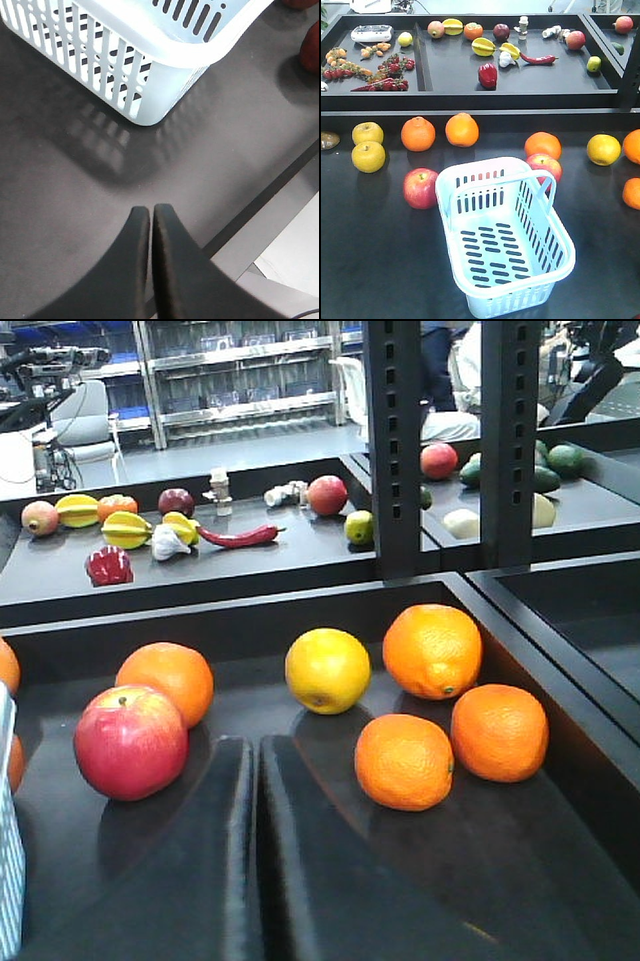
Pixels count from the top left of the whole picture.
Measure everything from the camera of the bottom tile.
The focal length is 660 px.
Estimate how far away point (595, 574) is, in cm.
75.4
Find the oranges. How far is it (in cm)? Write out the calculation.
Pixel: (404, 762)
Edge pixels: (355, 762), (453, 762)
Span in the image = 453 - 355 = 98 px
Physical span ≈ 7.2 cm
Distance = focal length · physical span / span in the image = 660 · 7.2 / 98 = 48.5 cm
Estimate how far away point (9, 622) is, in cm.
89.4
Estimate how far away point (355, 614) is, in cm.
77.9
